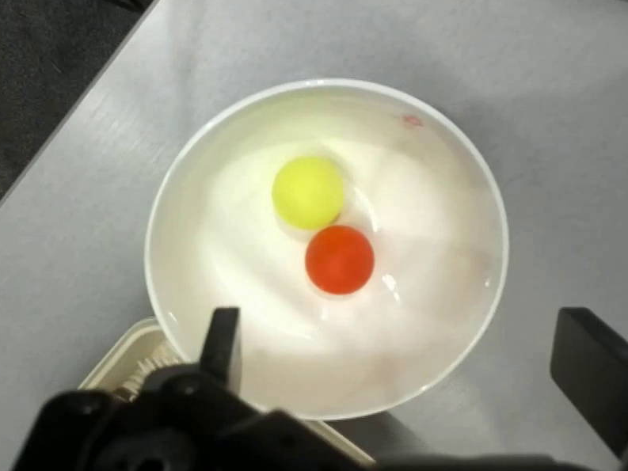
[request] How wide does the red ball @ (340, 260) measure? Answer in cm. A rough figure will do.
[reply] roughly 4 cm
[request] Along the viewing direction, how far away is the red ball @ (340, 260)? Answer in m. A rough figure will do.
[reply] roughly 0.32 m
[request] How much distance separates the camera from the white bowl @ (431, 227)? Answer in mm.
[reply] roughly 322 mm
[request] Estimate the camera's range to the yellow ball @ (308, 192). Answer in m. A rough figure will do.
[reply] roughly 0.30 m
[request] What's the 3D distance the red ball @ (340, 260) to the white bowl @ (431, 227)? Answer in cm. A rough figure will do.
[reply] roughly 5 cm
